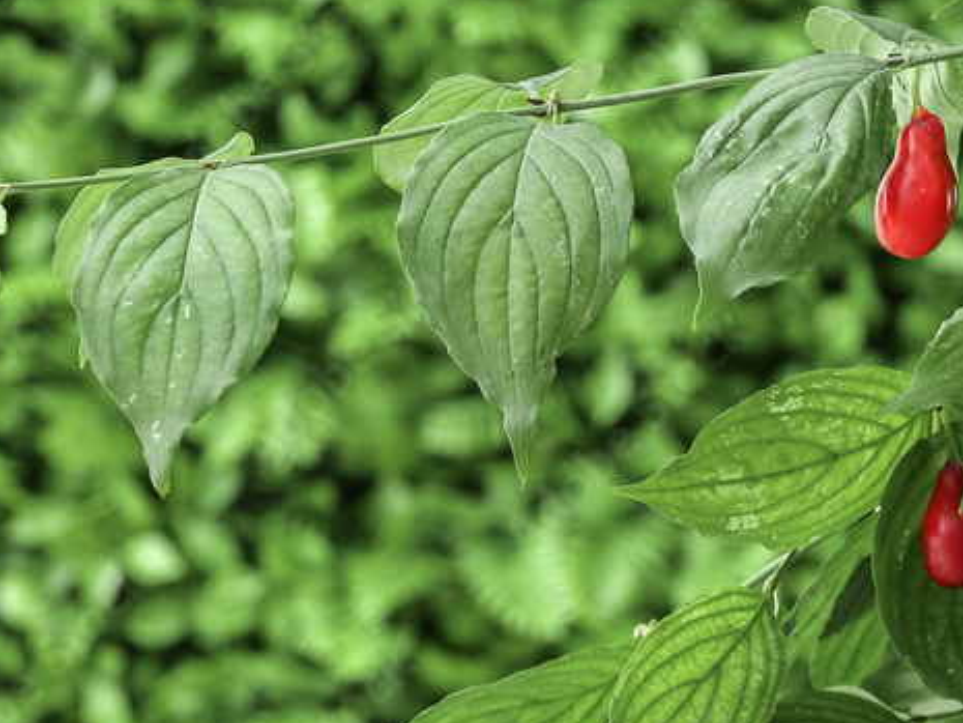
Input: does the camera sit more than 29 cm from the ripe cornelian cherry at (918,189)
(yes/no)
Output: yes
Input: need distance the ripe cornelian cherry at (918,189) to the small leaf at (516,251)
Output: around 9.2 cm
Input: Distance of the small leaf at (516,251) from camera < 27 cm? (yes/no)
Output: no
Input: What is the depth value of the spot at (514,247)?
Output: around 33.6 cm
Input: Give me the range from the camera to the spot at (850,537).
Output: around 39.8 cm
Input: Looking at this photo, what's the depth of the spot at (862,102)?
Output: around 34.2 cm
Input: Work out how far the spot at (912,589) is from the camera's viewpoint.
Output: around 37.8 cm
